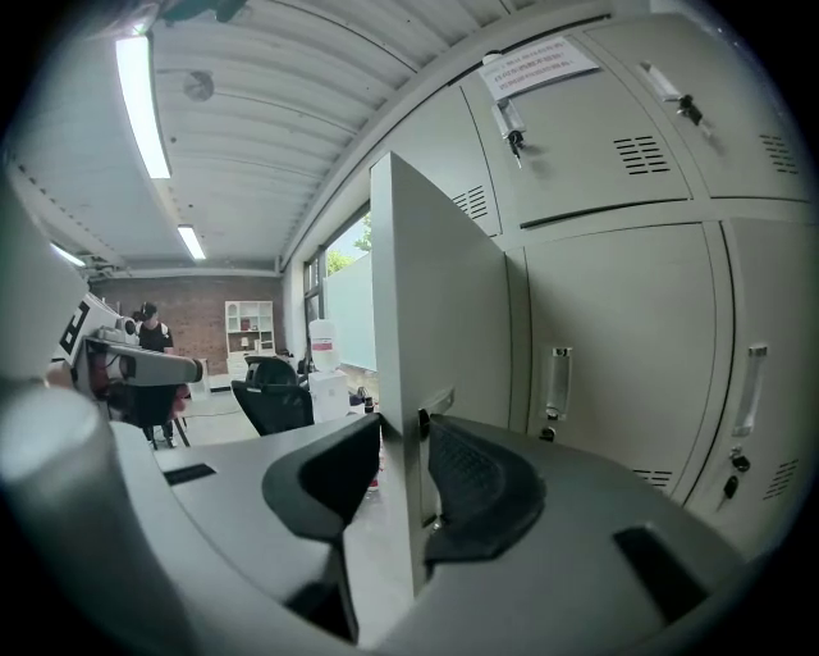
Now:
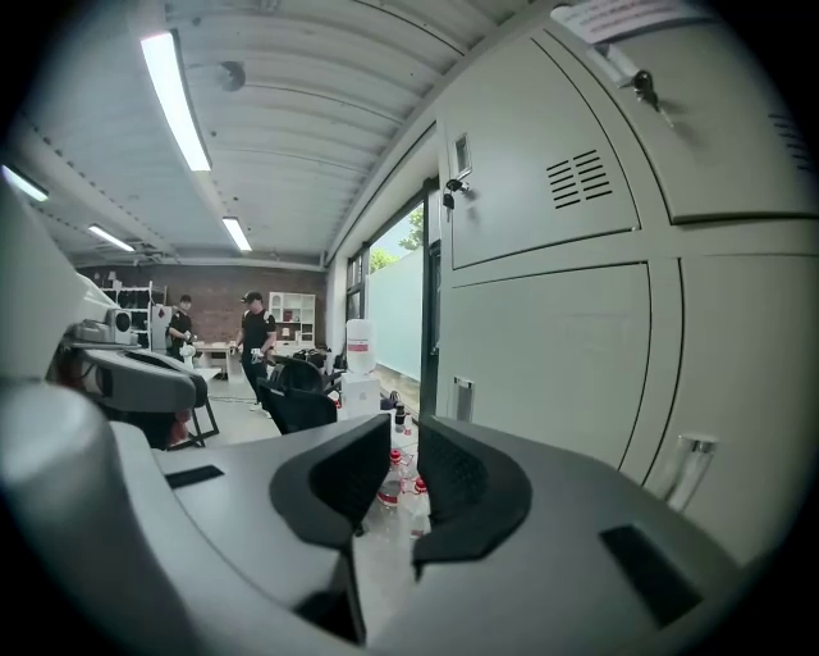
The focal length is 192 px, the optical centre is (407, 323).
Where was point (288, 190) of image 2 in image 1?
[244, 195]
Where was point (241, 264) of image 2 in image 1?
[194, 274]
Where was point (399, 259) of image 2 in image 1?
[355, 260]
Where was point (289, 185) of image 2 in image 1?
[245, 190]
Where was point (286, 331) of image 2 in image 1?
[244, 340]
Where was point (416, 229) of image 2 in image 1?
[370, 231]
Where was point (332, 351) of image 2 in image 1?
[294, 356]
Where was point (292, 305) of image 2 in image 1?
[249, 313]
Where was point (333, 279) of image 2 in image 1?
[289, 284]
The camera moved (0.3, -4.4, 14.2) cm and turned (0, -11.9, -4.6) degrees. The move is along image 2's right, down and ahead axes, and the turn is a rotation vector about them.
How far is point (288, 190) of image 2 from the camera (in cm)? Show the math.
Same point in image 1: (244, 195)
Lens distortion: too large to triangulate
Depth by eye ≈ 190.4 cm
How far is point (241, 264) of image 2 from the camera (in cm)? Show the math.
Same point in image 1: (194, 274)
Lens distortion: too large to triangulate
Depth by eye ≈ 343.1 cm
